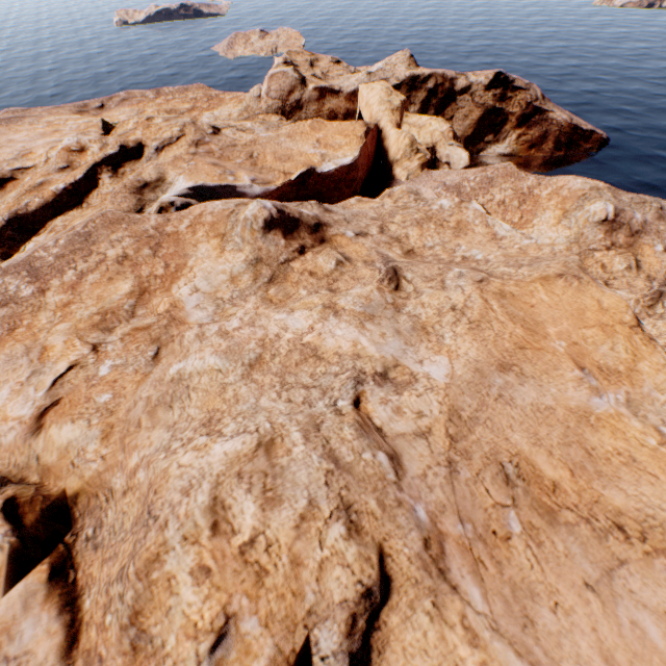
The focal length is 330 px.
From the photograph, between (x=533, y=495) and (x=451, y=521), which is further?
(x=533, y=495)

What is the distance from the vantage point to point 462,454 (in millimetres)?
12461

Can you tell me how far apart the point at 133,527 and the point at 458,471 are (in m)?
11.0

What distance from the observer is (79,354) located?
1670 centimetres

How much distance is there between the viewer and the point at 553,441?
1274 centimetres

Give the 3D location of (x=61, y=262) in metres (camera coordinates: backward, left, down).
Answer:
(-19.81, 16.13, -4.18)

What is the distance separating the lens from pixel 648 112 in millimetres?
60656

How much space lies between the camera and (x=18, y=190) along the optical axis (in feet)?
96.5

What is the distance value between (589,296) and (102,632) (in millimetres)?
22245

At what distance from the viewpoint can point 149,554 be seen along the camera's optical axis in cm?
931

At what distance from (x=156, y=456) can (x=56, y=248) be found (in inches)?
645

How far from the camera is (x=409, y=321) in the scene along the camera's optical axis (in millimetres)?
16734

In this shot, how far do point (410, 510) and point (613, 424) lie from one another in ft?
30.1

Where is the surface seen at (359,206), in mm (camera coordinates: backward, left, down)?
(-28562, -2276, -10845)

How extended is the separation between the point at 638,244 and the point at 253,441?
3321 cm

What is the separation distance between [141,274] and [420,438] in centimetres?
1831

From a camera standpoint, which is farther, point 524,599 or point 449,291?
point 449,291

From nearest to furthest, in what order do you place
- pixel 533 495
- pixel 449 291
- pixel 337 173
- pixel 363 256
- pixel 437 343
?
pixel 533 495, pixel 437 343, pixel 449 291, pixel 363 256, pixel 337 173

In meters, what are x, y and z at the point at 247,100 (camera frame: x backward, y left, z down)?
(-51.09, 13.17, -35.69)

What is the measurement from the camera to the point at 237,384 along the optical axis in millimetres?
14367

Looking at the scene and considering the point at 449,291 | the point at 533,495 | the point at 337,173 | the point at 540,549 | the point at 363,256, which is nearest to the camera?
the point at 540,549

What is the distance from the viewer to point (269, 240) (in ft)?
68.6

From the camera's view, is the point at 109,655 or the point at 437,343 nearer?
the point at 109,655
